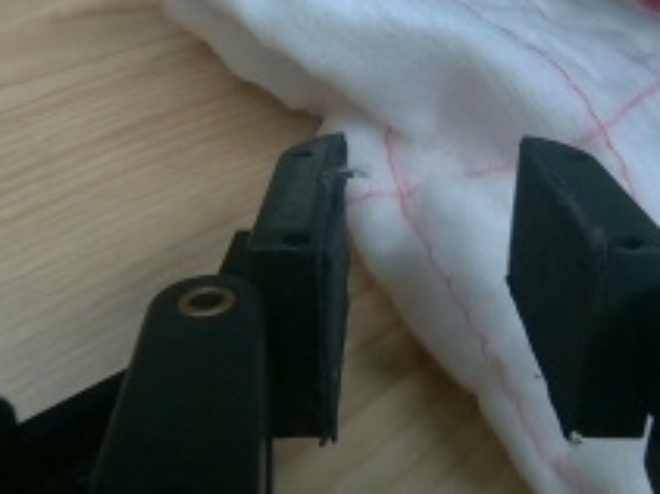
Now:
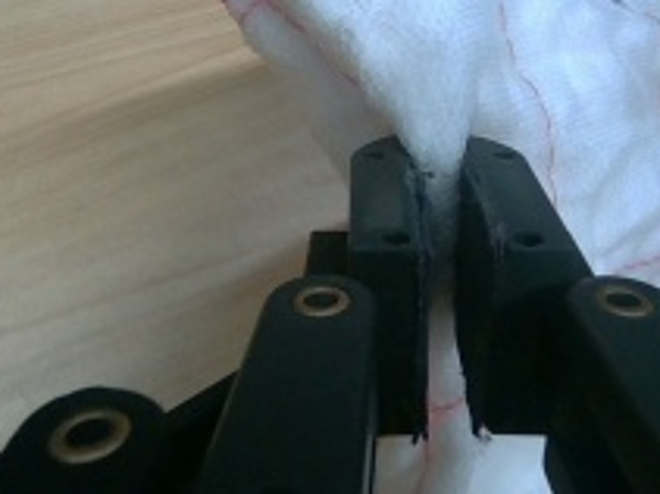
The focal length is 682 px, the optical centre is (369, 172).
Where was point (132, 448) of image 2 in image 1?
on the gripper
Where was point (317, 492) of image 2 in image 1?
on the gripper
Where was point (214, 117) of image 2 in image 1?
out of view
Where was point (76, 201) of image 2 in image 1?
out of view
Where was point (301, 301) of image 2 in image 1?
on the gripper
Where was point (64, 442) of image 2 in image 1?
on the gripper
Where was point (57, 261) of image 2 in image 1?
out of view
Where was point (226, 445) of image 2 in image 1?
on the gripper
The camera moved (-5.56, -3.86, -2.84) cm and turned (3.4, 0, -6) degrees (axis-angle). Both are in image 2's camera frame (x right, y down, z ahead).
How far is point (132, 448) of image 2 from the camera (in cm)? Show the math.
Same point in image 1: it moves with the camera, so can't triangulate
Estimated depth ~ 5.7 cm
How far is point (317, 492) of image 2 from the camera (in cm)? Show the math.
Same point in image 1: it moves with the camera, so can't triangulate
Estimated depth ~ 4.9 cm
